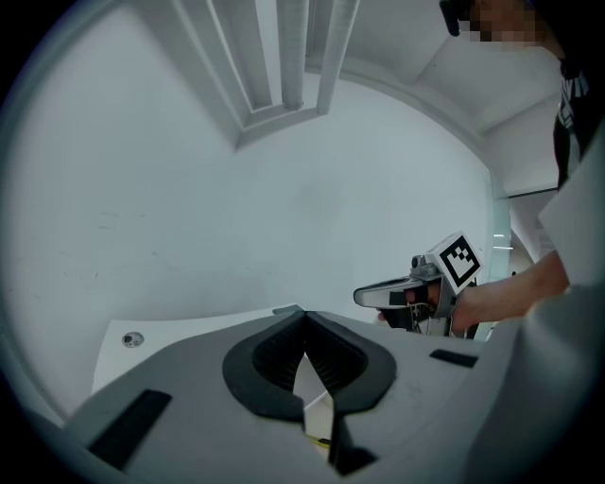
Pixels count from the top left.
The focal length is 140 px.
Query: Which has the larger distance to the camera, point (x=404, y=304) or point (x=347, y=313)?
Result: Point (x=347, y=313)
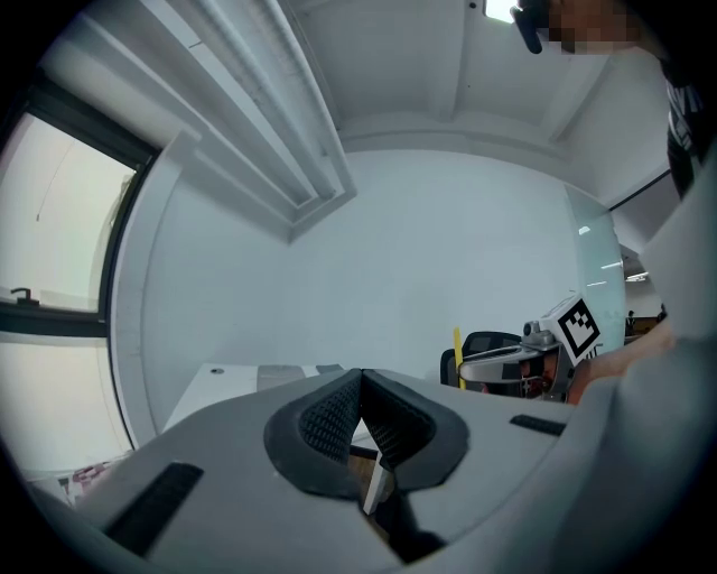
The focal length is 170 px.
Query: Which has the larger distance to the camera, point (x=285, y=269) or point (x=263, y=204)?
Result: Point (x=285, y=269)
